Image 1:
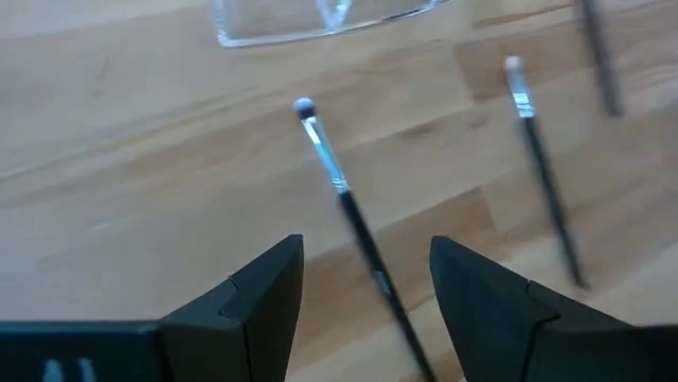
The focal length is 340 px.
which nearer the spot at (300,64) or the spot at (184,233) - The spot at (184,233)
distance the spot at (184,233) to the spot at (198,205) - 1.4 cm
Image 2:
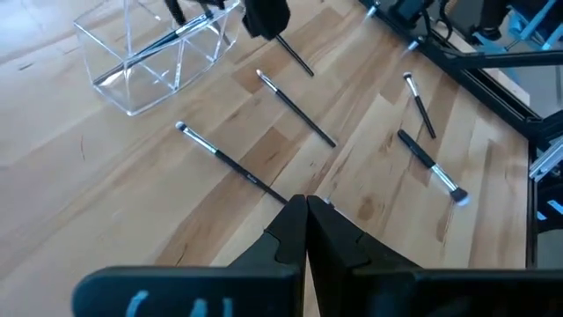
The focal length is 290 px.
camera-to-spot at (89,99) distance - 27.8 cm
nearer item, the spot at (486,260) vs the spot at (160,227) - The spot at (160,227)
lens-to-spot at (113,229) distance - 23.6 cm
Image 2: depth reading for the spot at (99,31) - 31.6 cm
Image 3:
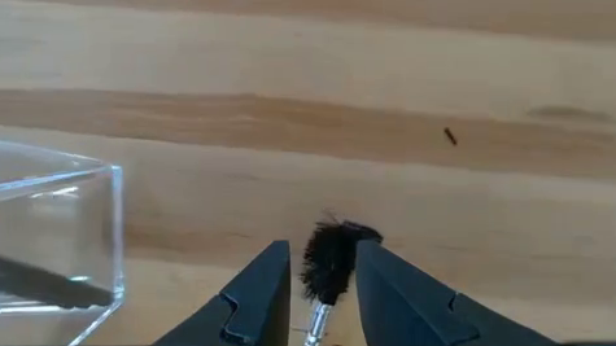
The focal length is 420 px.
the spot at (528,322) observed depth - 15.0 cm
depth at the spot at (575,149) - 14.3 cm
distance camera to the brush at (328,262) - 14.6 cm
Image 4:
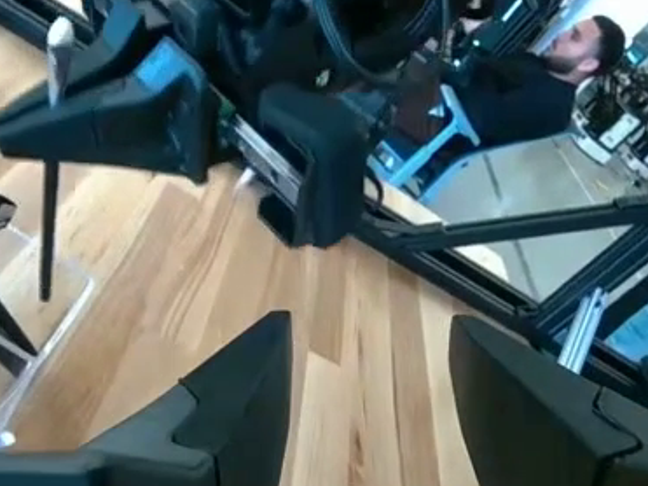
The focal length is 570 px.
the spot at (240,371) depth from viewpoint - 7.7 cm
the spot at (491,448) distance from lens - 8.7 cm
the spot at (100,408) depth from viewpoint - 33.1 cm
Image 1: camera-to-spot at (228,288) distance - 6.8 cm
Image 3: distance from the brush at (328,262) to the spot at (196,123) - 6.6 cm
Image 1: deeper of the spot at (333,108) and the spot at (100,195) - The spot at (333,108)
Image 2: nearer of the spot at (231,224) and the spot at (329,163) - The spot at (231,224)
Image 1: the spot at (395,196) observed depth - 17.9 cm
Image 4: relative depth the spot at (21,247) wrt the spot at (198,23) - 14.5 cm
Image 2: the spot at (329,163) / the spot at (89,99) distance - 26.8 cm
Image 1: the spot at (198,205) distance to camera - 15.2 cm
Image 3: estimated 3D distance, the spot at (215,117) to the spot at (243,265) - 5.3 cm
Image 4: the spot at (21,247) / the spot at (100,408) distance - 12.6 cm
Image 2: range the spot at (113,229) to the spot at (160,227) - 3.7 cm
